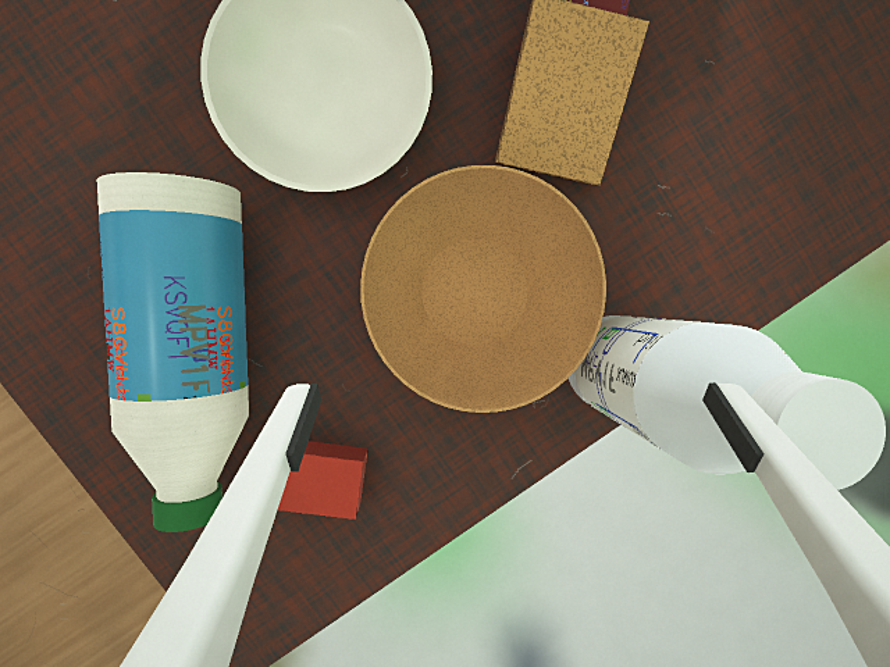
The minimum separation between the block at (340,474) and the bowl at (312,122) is 5 inches.
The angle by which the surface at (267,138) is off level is 34°.
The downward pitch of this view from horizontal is 85°.
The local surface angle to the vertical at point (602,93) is 74°.
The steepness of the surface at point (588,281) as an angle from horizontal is 67°.
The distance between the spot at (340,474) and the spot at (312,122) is 7 inches.
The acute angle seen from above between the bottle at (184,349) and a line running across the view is 90°.
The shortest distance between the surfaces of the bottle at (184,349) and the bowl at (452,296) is 2 inches.
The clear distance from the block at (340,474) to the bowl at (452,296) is 2 inches.
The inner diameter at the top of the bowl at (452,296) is 4 inches.
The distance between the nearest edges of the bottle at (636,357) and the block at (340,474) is 5 inches.
